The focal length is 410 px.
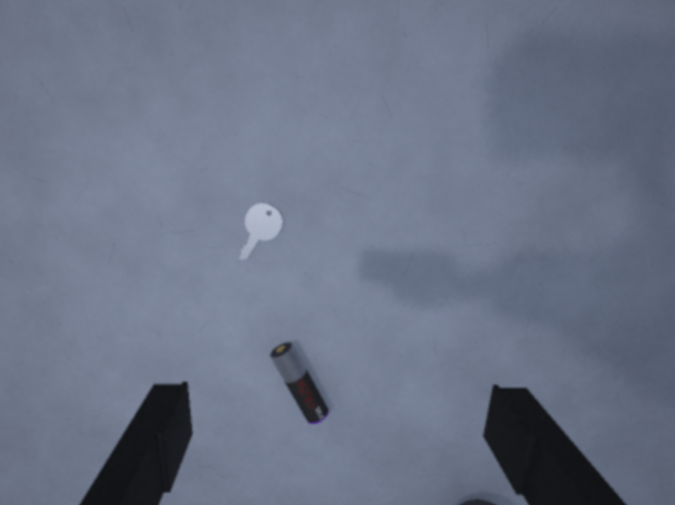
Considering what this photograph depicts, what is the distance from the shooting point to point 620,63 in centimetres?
28.6

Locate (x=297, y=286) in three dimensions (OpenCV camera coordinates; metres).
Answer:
(-0.032, 0.028, 0.317)

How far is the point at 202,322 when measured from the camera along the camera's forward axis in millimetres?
322

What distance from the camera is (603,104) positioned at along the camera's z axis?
11.50 inches

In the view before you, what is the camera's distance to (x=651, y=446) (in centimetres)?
37.8

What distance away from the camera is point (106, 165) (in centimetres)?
28.5

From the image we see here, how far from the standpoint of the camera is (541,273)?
1.064 ft

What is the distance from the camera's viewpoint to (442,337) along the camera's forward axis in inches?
13.23

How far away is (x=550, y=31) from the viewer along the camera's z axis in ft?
0.912

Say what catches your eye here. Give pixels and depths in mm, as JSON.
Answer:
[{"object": "battery", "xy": [300, 382], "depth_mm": 318}, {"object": "key", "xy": [261, 226], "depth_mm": 299}]

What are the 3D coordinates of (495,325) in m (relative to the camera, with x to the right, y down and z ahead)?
(0.125, 0.061, 0.335)
